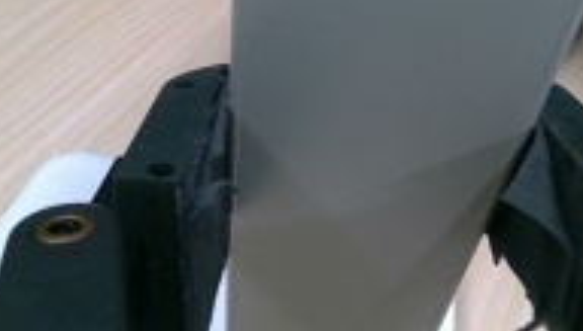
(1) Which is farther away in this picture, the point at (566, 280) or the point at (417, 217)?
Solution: The point at (417, 217) lies farther out.
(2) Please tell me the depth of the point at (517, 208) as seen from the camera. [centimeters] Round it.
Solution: Maybe 8 cm.
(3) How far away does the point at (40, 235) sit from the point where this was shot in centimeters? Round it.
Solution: The depth is 7 cm.
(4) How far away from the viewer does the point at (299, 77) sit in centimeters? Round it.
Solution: Close to 9 cm.
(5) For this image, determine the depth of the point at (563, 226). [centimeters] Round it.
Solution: 8 cm from the camera.
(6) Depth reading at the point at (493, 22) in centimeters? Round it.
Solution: Looks like 8 cm.
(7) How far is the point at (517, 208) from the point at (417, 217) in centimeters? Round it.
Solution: 2 cm
